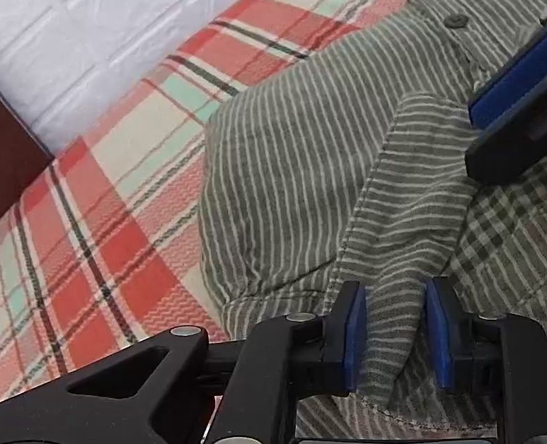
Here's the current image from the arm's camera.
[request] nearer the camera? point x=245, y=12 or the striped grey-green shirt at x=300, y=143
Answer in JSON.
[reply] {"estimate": "striped grey-green shirt at x=300, y=143"}
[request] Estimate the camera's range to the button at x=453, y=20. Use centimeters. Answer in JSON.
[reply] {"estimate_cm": 21.4}
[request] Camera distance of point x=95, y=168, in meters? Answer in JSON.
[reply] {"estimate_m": 0.419}
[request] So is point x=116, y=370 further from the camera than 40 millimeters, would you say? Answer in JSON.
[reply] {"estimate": true}
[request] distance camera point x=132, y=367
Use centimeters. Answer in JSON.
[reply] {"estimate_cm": 9.3}
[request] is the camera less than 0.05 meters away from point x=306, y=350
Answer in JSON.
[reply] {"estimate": false}
